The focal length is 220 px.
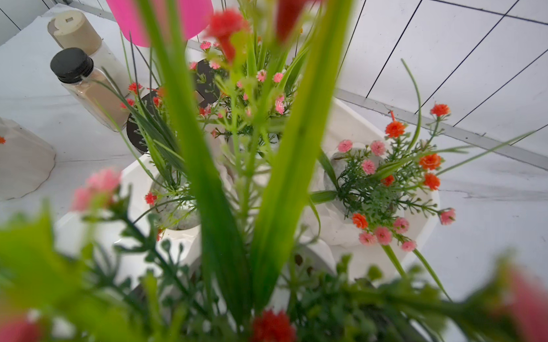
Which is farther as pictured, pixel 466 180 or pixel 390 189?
pixel 466 180

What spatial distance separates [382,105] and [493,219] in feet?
0.654

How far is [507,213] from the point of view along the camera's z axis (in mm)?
302

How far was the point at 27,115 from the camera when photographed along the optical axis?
33.1cm

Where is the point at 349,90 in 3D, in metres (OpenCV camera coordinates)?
(0.127, -0.131, 0.390)

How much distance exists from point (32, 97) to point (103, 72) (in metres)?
0.213

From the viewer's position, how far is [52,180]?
288 mm

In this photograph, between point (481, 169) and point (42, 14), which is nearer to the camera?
point (481, 169)

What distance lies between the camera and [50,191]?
282 mm

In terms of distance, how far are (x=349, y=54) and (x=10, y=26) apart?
723 mm

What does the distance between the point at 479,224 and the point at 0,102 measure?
0.746 metres

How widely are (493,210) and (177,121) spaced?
1.283 feet

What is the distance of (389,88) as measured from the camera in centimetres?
35.9

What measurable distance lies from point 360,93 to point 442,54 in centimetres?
11.4

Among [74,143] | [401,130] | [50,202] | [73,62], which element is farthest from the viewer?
[74,143]

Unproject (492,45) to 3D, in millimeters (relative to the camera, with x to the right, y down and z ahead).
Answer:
(246, -134, 271)

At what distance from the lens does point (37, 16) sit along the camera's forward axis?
1.545ft

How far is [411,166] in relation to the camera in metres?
0.143

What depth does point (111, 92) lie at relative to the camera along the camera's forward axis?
28.6 cm

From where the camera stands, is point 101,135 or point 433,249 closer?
point 433,249

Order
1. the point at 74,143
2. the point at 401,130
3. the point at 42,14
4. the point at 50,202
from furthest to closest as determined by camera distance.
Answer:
the point at 42,14 → the point at 74,143 → the point at 50,202 → the point at 401,130

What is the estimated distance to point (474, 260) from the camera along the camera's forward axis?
0.908ft

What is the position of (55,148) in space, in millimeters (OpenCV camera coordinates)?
(-337, -32, 309)
